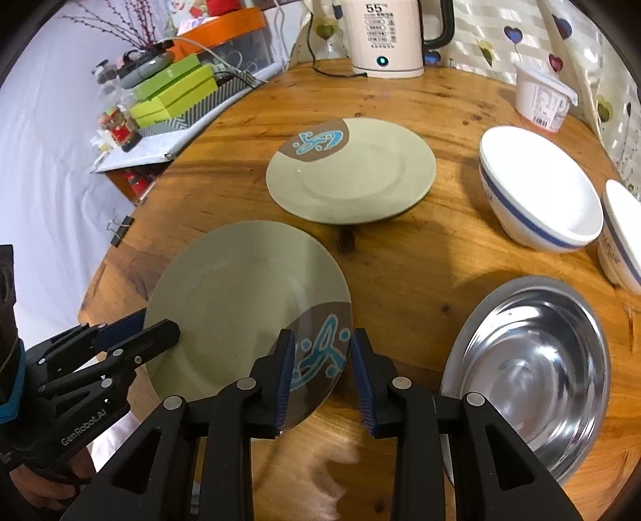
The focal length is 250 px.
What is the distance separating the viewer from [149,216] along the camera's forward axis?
0.27 m

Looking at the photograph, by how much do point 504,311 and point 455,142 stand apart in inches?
8.07

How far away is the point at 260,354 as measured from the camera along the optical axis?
0.14 metres

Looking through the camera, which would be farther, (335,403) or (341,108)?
(341,108)

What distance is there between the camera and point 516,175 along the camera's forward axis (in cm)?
11.4

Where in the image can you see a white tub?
[543, 96]

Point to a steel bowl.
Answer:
(529, 373)

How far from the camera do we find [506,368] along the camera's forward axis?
11.2 centimetres

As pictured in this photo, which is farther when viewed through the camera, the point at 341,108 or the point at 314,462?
the point at 341,108

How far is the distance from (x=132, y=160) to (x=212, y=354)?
59.0cm

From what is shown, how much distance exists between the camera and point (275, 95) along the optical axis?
36.3cm

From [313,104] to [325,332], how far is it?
13.26 inches

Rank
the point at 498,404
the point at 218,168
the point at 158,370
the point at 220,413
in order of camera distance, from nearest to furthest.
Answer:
1. the point at 220,413
2. the point at 498,404
3. the point at 158,370
4. the point at 218,168

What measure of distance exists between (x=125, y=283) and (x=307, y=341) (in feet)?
0.78

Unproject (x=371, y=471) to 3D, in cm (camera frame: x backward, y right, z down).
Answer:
(-10.7, 3.0, 11.6)

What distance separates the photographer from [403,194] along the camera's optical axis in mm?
173

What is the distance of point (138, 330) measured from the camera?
14.8cm

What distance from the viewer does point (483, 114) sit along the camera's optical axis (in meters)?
0.24

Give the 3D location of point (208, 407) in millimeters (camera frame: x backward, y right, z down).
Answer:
(-68, -37, 45)
